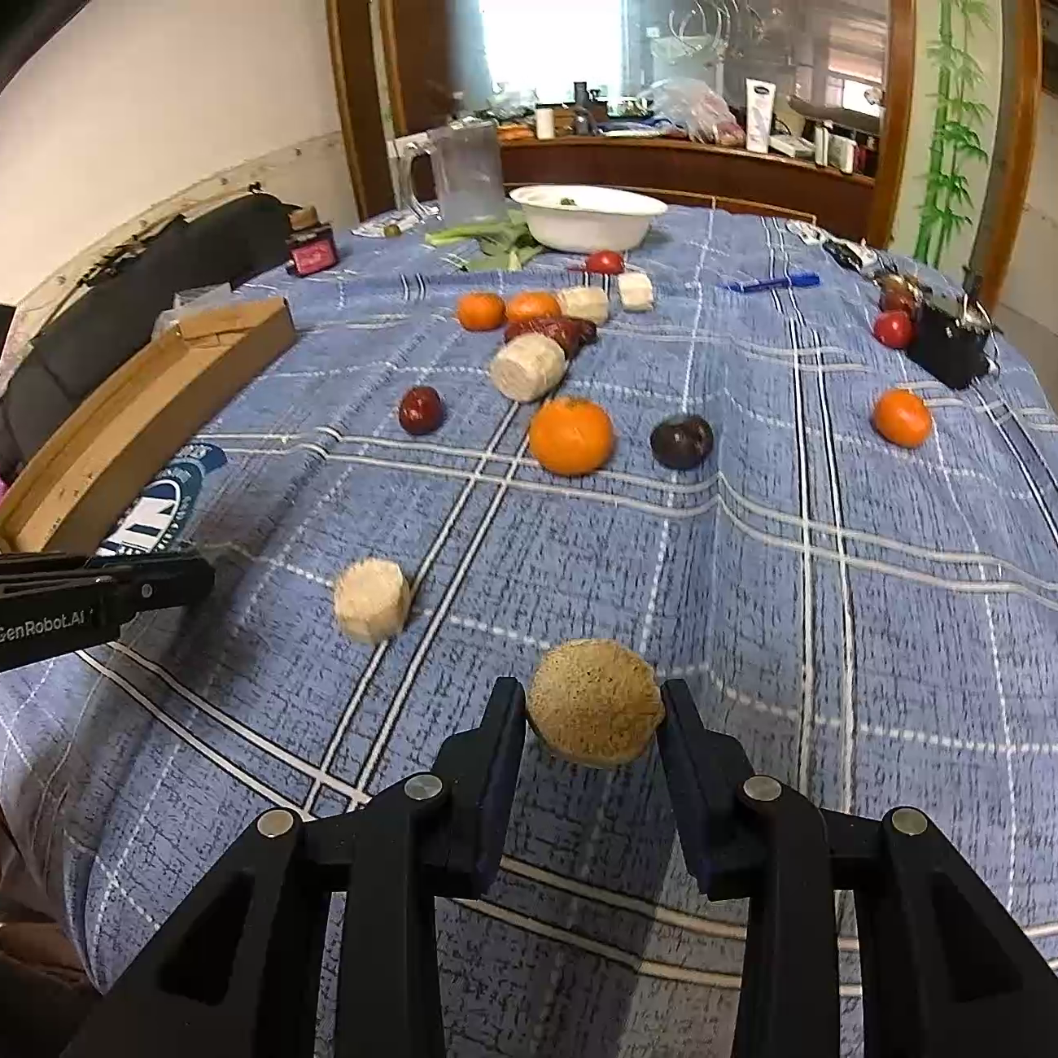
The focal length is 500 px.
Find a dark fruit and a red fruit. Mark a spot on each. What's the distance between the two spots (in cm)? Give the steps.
Dark fruit: at (681, 439), depth ≈ 20.7 cm
Red fruit: at (894, 328), depth ≈ 29.1 cm
Gap in the image plane ≈ 22.4 cm
Depth gap = 29.1 − 20.7 = 8.4 cm
Distance = √(gap in the image plane² + depth gap²) = √(22.4² + 8.4²) = 23.9 cm
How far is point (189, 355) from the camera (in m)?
0.37
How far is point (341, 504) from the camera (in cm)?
21.3
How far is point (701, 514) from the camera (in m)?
0.20
